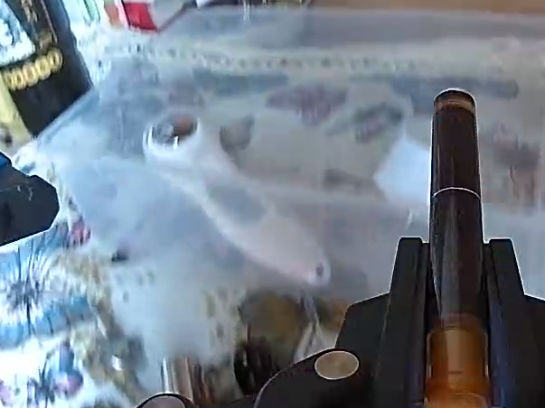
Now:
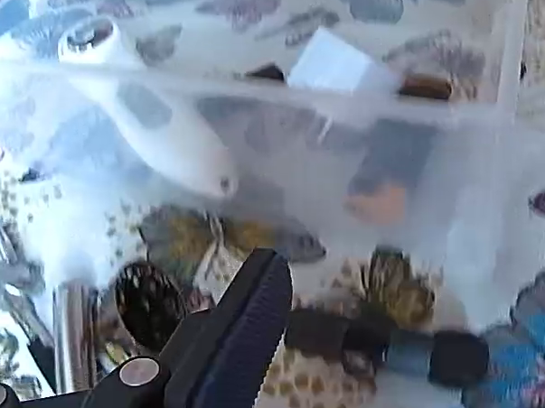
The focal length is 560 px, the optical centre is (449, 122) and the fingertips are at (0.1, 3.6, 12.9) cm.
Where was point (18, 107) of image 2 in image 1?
[98, 190]
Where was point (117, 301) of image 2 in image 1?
[233, 374]
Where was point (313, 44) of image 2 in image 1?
[393, 148]
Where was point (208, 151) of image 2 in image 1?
[301, 244]
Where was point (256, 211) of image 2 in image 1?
[346, 296]
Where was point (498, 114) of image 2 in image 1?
out of view
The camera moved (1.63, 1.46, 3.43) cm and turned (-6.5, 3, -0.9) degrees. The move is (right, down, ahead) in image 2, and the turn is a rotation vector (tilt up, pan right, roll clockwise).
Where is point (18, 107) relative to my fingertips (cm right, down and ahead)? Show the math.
Same point in image 1: (98, 190)
Lens distortion: too large to triangulate
Depth ≈ 18.8 cm
Right of the camera ≈ -18.5 cm
Down from the camera ≈ -0.6 cm
From the fingertips = (right, down, depth) - fingertips = (-18.5, -0.6, 18.8) - (0.1, 3.6, 12.9) = (-18.6, -4.2, 5.9) cm
Would closing now pinch that exact spot? no
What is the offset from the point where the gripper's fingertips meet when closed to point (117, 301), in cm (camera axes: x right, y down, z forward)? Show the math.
Same point in image 1: (233, 374)
Lens distortion: too large to triangulate
Depth ≈ 15.1 cm
Right of the camera ≈ -10.7 cm
Down from the camera ≈ 5.8 cm
From the fingertips = (right, down, depth) - fingertips = (-10.7, 5.8, 15.1) - (0.1, 3.6, 12.9) = (-10.8, 2.2, 2.2) cm
Would closing now pinch that exact spot? no
